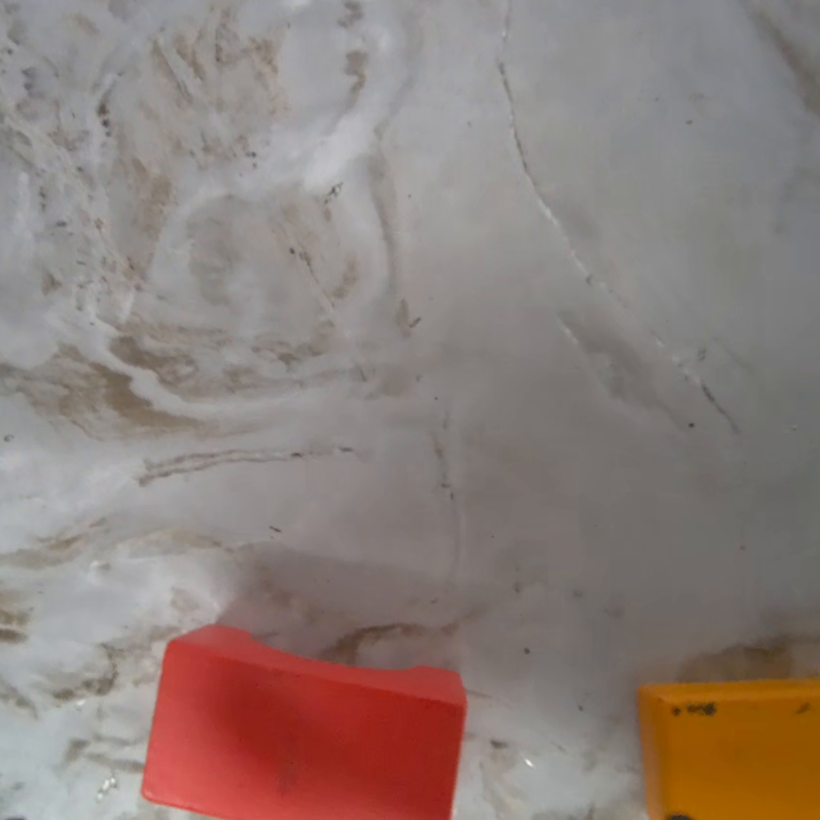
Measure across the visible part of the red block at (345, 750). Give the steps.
Physical size: about 5.9 cm
Edge pixels: (155, 712), (457, 773)
Apparent size = sqrt((457 - 155)^2 + (773 - 712)^2) = 308 px
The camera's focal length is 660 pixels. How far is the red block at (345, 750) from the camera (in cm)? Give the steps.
Depth = focal length * physical size / apparent size = 660 * 5.9 / 308 = 12.6 cm
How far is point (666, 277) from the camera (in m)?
0.155
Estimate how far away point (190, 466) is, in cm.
16.4
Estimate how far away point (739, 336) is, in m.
0.152
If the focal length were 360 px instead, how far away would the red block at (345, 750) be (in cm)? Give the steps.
Depth = focal length * physical size / apparent size = 360 * 5.9 / 308 = 6.9 cm
